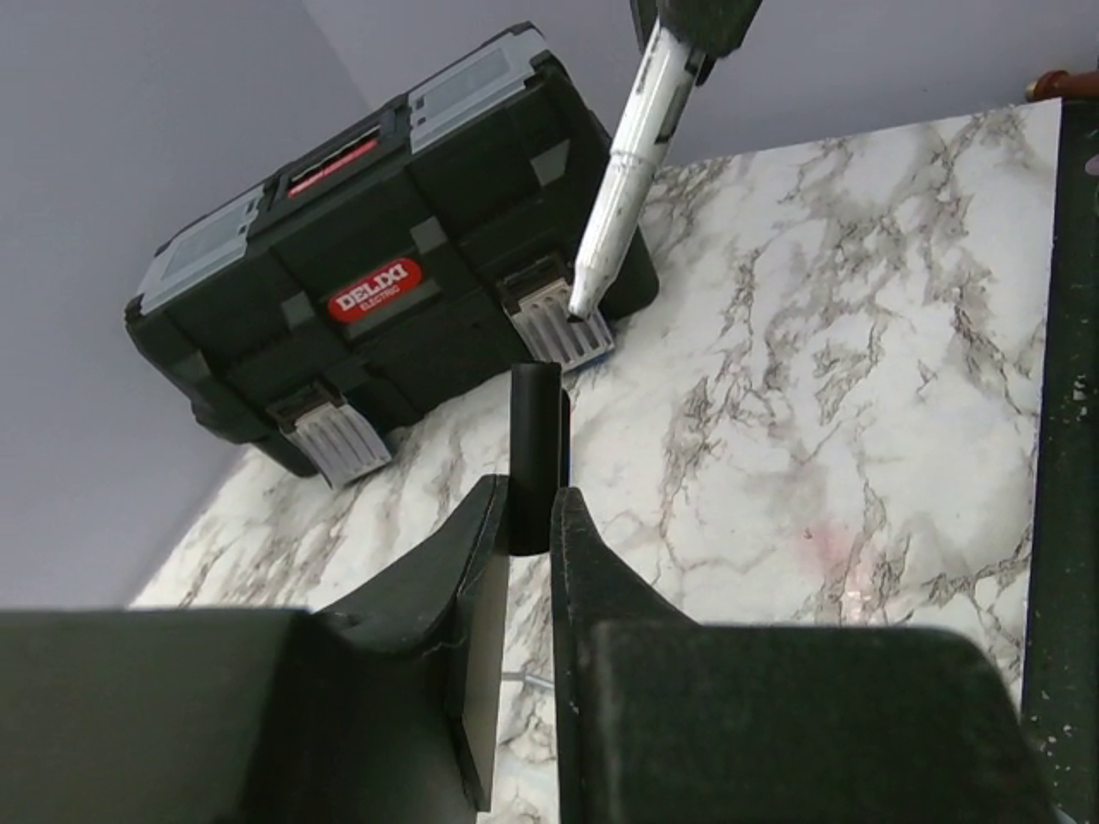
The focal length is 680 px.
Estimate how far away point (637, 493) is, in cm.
46.4
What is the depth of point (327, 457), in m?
0.593
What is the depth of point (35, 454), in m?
0.595
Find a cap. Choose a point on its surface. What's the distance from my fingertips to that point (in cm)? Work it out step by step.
Where the fingertips would meet: at (525, 505), depth ≈ 14.9 cm
Cap: at (538, 412), depth ≈ 14.3 cm
Forward = object depth - fingertip depth = 14.3 - 14.9 = -0.6 cm
Right of the fingertips ≈ 0.3 cm
Down from the fingertips ≈ -2.0 cm
Distance = sqrt(forward^2 + right^2 + down^2) = sqrt((-0.6)^2 + 0.3^2 + (-2.0)^2) = 2.1 cm
